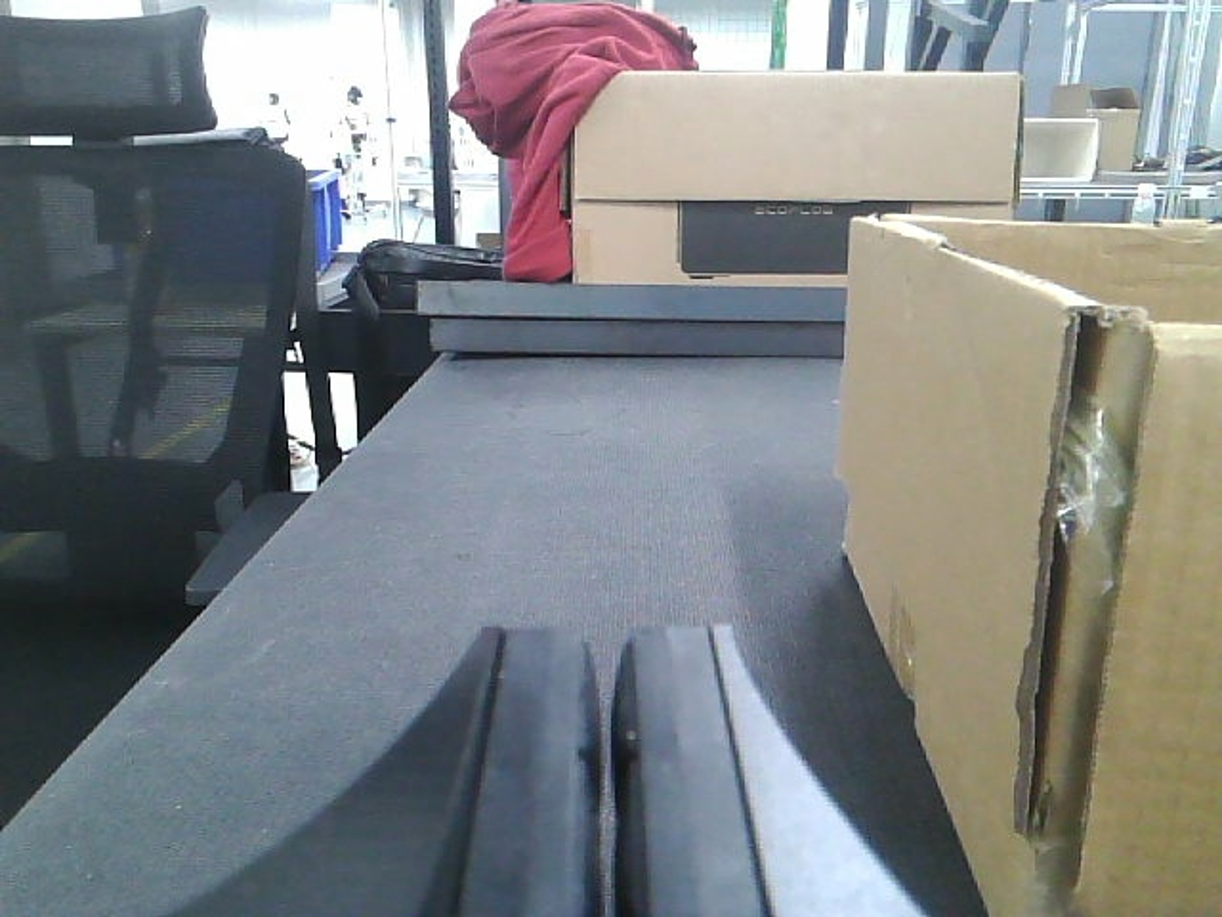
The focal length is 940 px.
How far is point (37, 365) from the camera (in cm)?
102.9
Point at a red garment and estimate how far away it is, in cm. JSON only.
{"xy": [537, 65], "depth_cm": 94.8}
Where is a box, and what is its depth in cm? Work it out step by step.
Pixel: (715, 180)
Opposite edges: (571, 179), (1016, 179)
Span in the image = 1016 − 571 = 445 px
Actual span ≈ 43.3 cm
Distance from the camera = focal length × actual span / span in the image = 940 × 43.3 / 445 = 91.5 cm
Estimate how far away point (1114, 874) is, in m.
0.24
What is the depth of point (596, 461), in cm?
69.3
